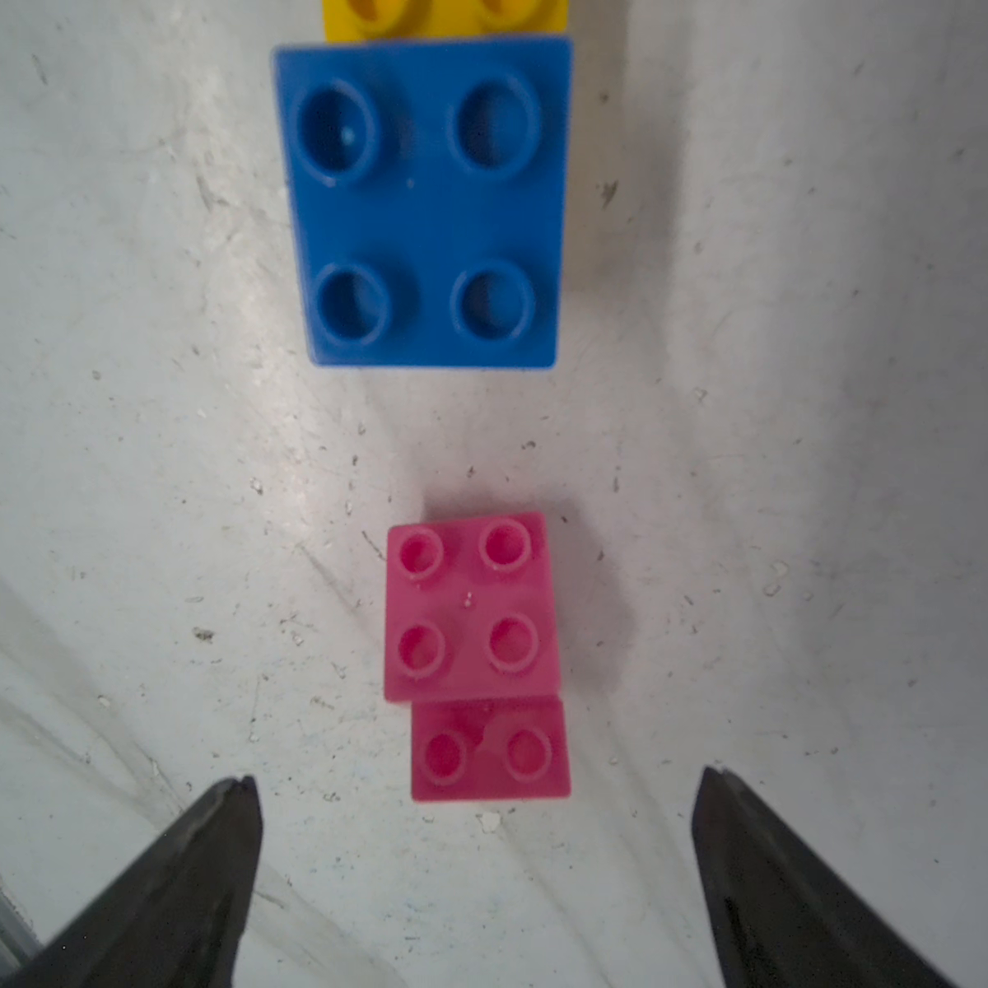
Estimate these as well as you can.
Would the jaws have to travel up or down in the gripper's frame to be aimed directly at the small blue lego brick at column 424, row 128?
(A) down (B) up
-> B
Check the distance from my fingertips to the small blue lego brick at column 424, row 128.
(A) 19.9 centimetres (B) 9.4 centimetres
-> B
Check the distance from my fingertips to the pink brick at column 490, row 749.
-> 1.3 centimetres
